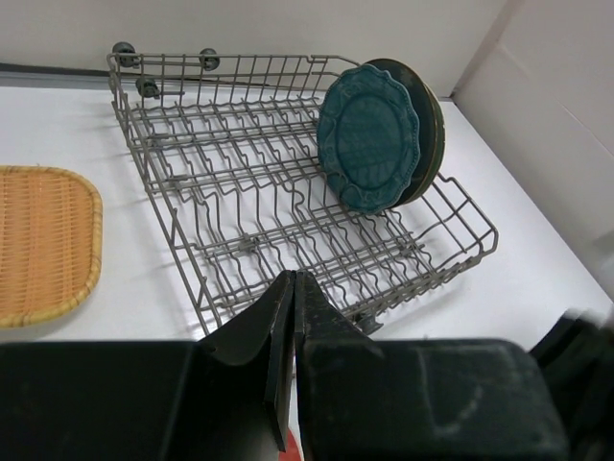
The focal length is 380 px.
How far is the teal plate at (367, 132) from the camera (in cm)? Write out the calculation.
Actual size: about 20.2 cm
Opposite edges: (365, 64), (370, 213)
Size in the image = sqrt((370 - 365)^2 + (213 - 64)^2) = 149 px
Distance = focal length * actual size / size in the image = 380 * 20.2 / 149 = 51.5 cm
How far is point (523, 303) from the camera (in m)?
0.608
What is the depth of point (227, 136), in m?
0.599
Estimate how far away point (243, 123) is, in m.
0.630
